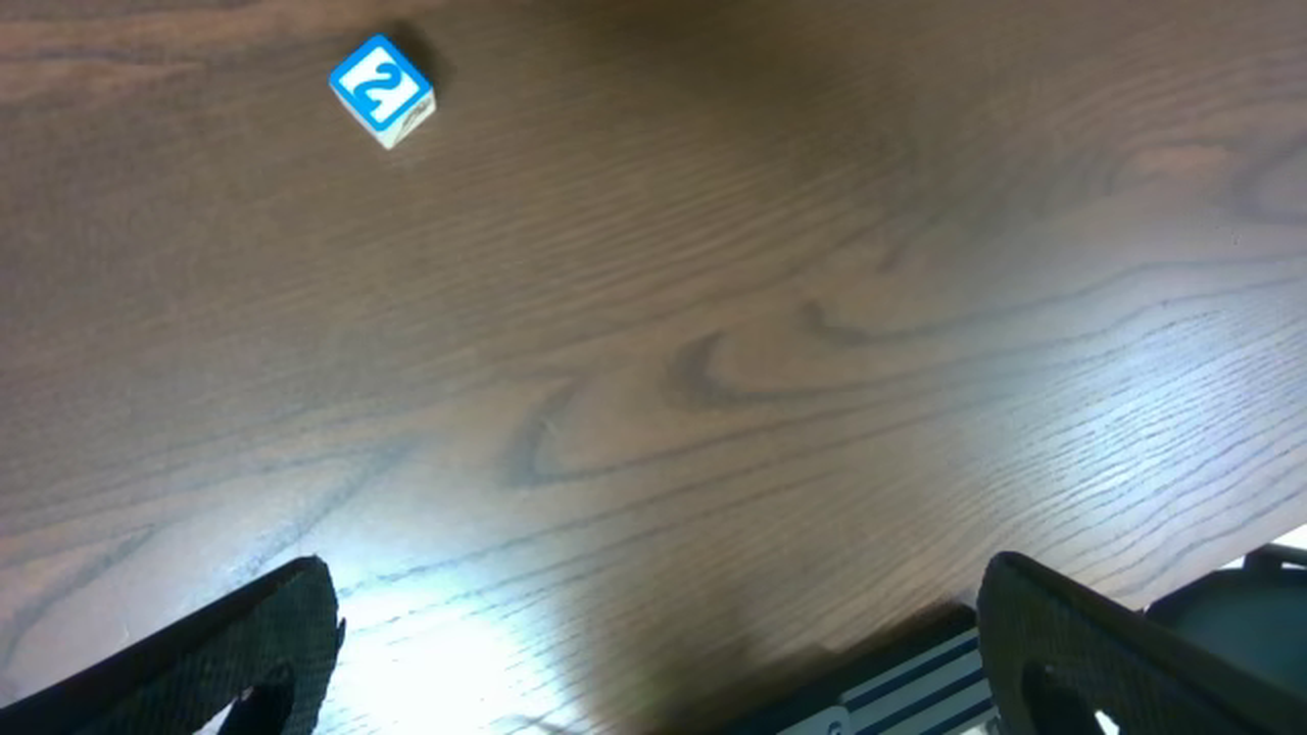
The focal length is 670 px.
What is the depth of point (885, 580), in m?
0.381
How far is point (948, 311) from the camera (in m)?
0.378
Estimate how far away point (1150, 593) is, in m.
0.434
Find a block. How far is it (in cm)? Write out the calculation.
Position in the image: (382, 88)
Edge pixels: (356, 119), (411, 64)
Size in pixels = √((411 − 356)² + (119 − 64)²) = 78 px
Actual size ≈ 3.2 cm
Distance = focal length × actual size ÷ size in pixels = 670 × 3.2 ÷ 78 = 27.5 cm
